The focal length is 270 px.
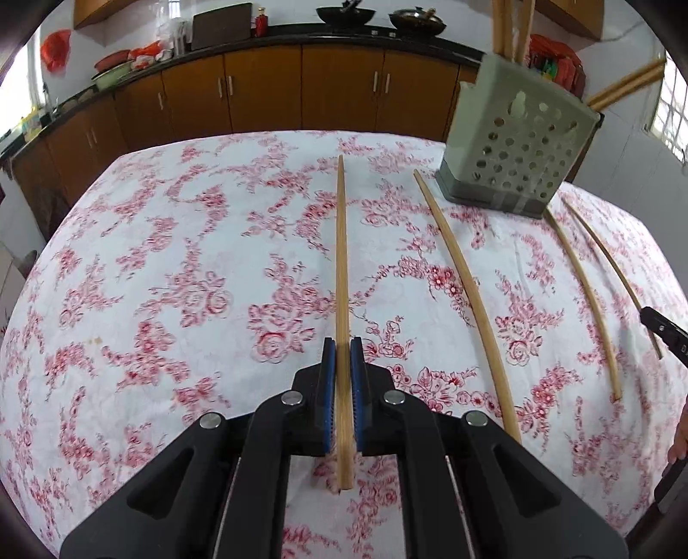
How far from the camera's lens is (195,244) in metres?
0.170

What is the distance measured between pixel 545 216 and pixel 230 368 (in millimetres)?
335

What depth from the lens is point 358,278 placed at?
0.162 m

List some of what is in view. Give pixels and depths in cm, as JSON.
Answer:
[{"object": "holder", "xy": [516, 151], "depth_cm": 17.2}, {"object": "worktop", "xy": [172, 258], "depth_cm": 16.1}, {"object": "chopstick", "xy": [342, 258], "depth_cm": 16.5}]

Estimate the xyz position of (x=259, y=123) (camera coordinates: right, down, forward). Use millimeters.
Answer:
(-435, -806, 1150)

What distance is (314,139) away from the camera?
27.3 cm

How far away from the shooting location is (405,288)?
0.524ft

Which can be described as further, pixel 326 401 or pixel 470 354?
pixel 470 354

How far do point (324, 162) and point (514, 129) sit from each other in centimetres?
17.9

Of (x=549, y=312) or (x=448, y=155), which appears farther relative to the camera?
(x=448, y=155)

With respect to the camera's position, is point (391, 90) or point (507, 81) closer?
point (507, 81)

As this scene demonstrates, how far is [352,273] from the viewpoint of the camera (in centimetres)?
16.4

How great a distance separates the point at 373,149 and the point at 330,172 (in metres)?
0.072

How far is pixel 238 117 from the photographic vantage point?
43.50 inches

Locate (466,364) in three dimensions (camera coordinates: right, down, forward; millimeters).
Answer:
(68, 47, 131)

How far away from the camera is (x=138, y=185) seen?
0.726 ft

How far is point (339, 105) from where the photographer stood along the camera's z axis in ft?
3.620

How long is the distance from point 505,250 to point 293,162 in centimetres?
21.0
